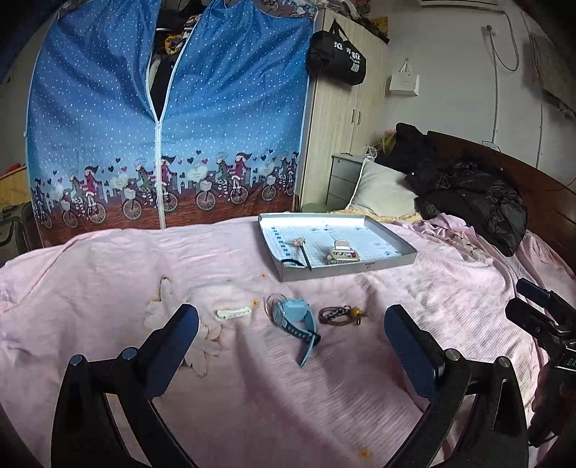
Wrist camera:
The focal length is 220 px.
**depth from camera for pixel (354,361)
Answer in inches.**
9.8 in

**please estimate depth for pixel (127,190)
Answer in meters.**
0.774 m

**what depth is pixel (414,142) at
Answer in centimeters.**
105.8 cm

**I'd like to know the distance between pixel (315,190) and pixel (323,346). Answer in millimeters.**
1261 mm

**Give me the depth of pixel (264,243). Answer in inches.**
19.5 in

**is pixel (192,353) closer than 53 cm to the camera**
yep

